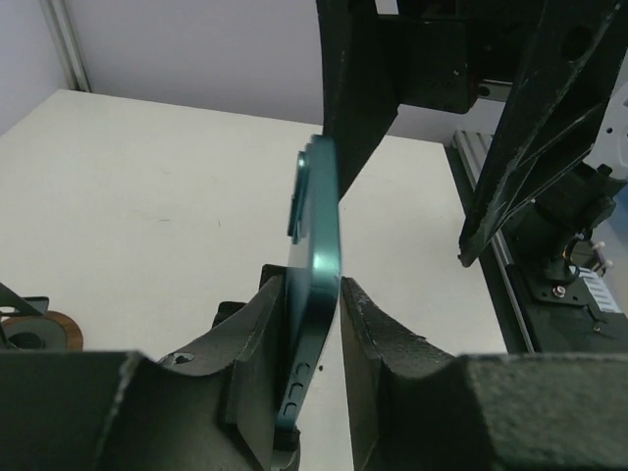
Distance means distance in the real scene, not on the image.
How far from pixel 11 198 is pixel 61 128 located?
0.171m

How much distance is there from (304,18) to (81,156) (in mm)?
409

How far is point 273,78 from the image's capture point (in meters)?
0.697

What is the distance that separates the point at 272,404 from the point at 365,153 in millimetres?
132

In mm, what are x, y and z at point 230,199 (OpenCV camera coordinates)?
(-119, -58, 530)

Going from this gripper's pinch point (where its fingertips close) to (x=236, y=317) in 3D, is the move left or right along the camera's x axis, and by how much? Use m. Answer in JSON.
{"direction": "left", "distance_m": 0.019}

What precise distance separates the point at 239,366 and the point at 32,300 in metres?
0.336

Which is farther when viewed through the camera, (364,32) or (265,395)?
(364,32)

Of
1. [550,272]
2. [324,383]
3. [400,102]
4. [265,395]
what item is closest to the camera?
[265,395]

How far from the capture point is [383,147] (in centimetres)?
67.4

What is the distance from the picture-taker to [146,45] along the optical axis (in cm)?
66.8

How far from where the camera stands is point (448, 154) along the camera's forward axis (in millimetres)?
707

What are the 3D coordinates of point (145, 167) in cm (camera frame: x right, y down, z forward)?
(-24.8, -10.8, 55.6)

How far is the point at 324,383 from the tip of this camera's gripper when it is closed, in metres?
0.248

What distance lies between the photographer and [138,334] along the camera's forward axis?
37.8 centimetres

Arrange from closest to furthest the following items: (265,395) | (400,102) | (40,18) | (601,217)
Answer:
(265,395) → (400,102) → (601,217) → (40,18)

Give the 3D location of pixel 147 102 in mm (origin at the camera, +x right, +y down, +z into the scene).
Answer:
(-300, -247, 680)

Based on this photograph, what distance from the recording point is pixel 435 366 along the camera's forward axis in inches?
2.71

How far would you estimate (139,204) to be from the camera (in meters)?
0.502

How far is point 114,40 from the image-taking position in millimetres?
666

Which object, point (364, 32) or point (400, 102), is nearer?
point (364, 32)

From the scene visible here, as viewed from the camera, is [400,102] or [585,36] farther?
[400,102]

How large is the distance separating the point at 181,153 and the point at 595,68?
1.813 ft

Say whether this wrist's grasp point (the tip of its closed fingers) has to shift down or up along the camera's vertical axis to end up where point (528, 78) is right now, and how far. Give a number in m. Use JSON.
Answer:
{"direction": "up", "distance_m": 0.070}

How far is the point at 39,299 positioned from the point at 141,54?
1.735 feet

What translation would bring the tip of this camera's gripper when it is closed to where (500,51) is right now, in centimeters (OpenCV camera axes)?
(8.5, -10.3, 2.2)

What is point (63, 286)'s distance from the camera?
40.4 centimetres
